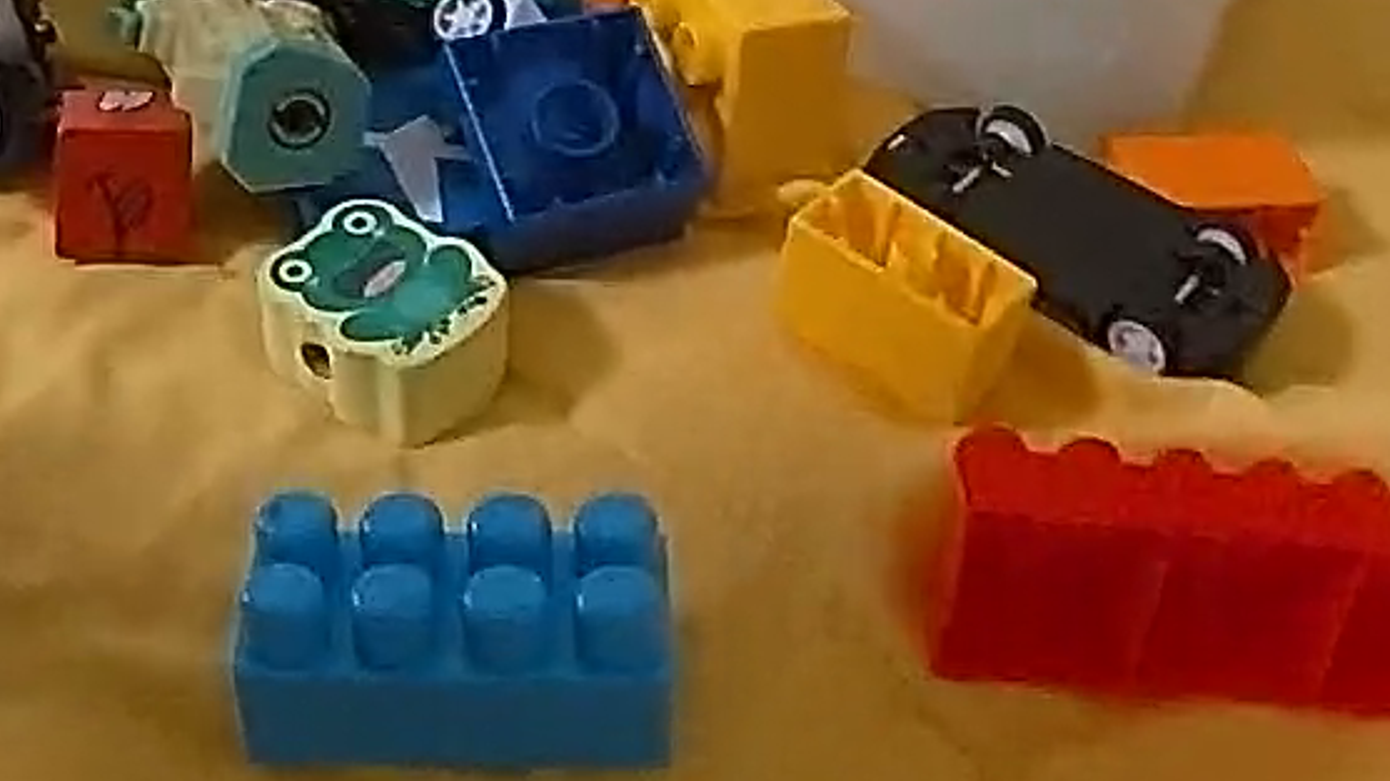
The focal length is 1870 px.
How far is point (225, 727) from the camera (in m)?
0.213
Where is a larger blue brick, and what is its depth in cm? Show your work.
Pixel: (452, 632)
Opposite edges: (228, 631), (672, 631)
Size in pixels = 672 − 228 = 444 px
Actual size ≈ 4.9 cm
Distance = focal length × actual size ÷ size in pixels = 1870 × 4.9 ÷ 444 = 20.6 cm
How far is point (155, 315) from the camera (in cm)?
25.9
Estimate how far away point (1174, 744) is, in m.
0.216
